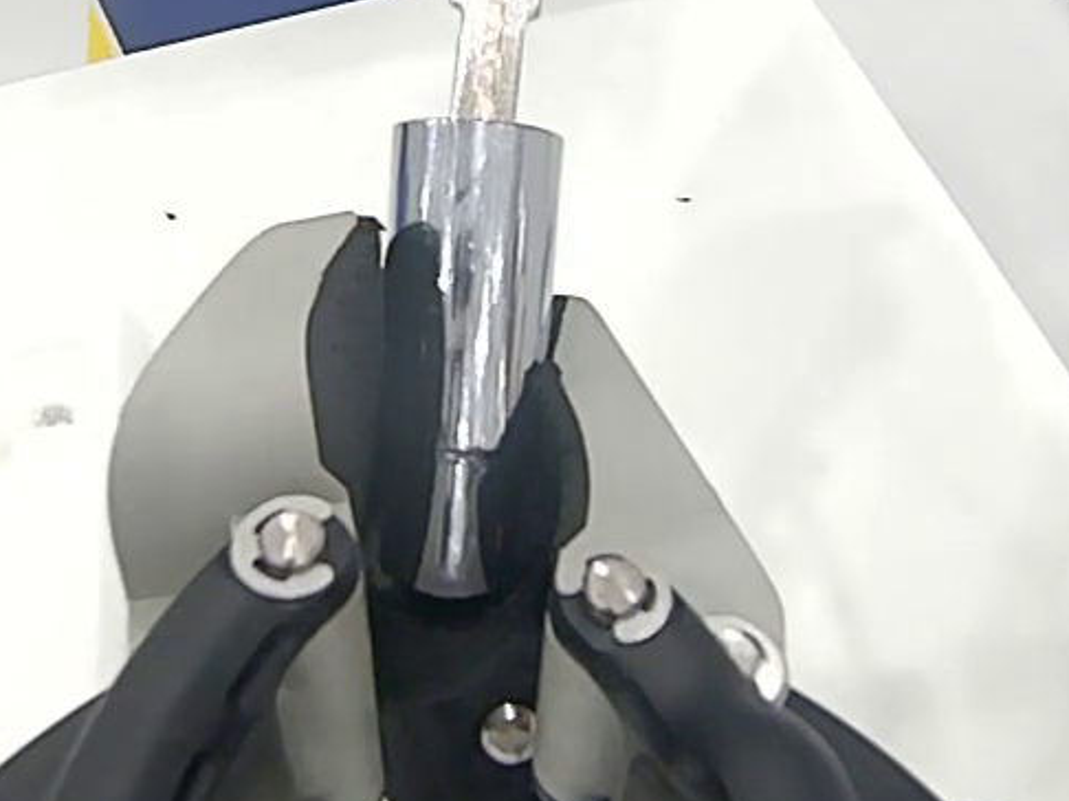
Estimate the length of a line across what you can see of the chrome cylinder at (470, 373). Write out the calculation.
True span ≈ 4.8 cm
Endpoints: (463, 595), (478, 123)
Apparent span = √((478 − 463)² + (595 − 123)²) = 472 px
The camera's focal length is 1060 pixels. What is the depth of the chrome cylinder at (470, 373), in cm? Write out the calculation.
Depth = focal length × true span / apparent span = 1060 × 4.8 / 472 = 10.8 cm
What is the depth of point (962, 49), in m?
1.38
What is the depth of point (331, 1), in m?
0.69
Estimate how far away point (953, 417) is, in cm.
40.9
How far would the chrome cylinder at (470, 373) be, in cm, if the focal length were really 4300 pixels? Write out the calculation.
Depth = focal length × true span / apparent span = 4300 × 4.8 / 472 = 43.7 cm
